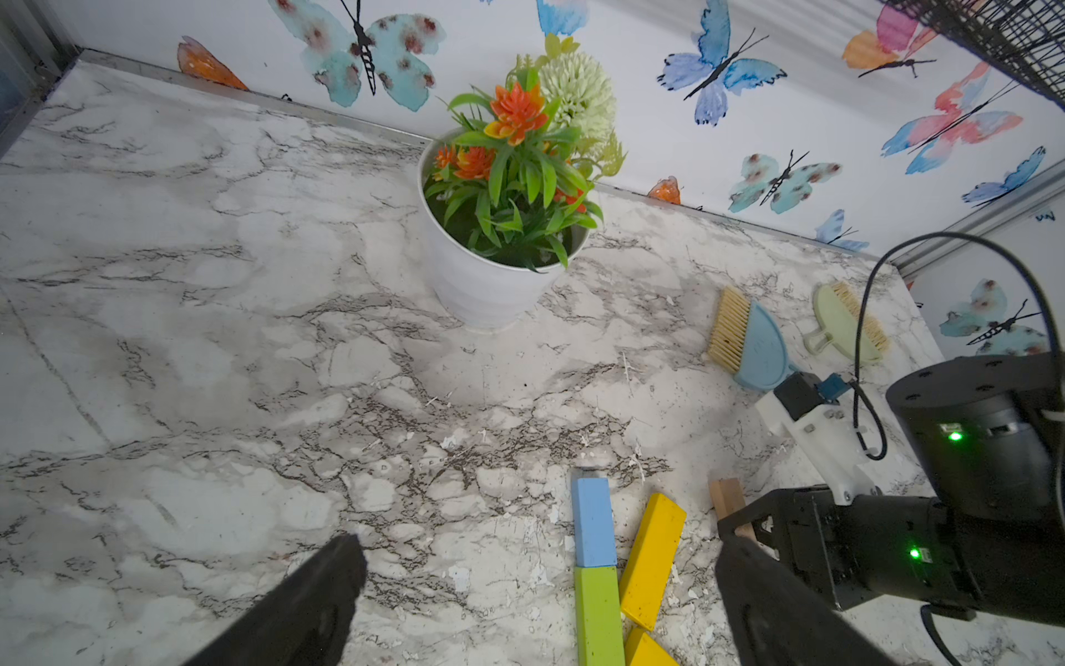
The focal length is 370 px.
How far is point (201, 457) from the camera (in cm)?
24.5
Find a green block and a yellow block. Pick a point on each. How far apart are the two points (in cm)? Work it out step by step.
Green block: pixel (601, 646), depth ~ 26.2 cm
Yellow block: pixel (645, 576), depth ~ 29.0 cm
Offset in the image plane ~ 4.9 cm
Depth offset = 29.0 - 26.2 = 2.8 cm
Straight-line distance = sqrt(offset in the image plane**2 + depth offset**2) = sqrt(4.9**2 + 2.8**2) = 5.6 cm
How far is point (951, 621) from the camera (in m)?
0.38
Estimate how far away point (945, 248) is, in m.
0.63
